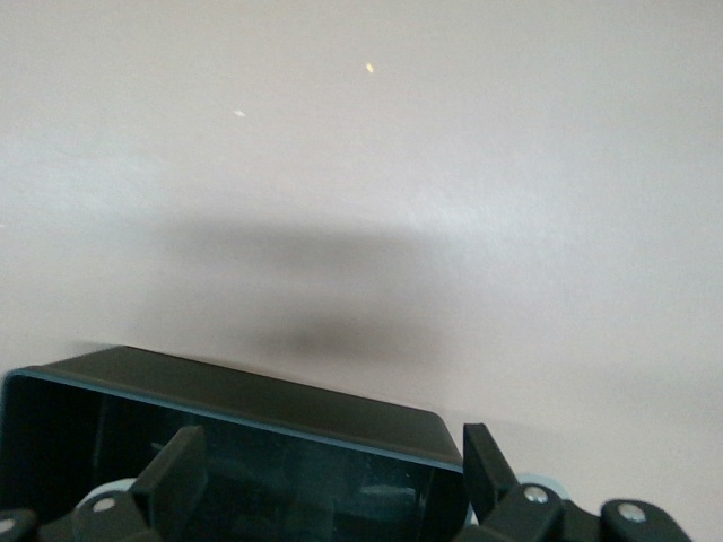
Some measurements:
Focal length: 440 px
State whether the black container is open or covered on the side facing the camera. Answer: Open
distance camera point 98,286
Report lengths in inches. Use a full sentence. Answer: The distance between the camera and point 98,286 comes out to 15.4 inches.
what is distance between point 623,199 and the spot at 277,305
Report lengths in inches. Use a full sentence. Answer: The Euclidean distance from point 623,199 to the spot at 277,305 measures 11.7 inches.
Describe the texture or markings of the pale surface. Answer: Smooth and slightly shiny, with a few tiny light specks
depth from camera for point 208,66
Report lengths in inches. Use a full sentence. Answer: In camera coordinates, point 208,66 has a depth of 14.5 inches.
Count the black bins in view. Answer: There is one black bin.
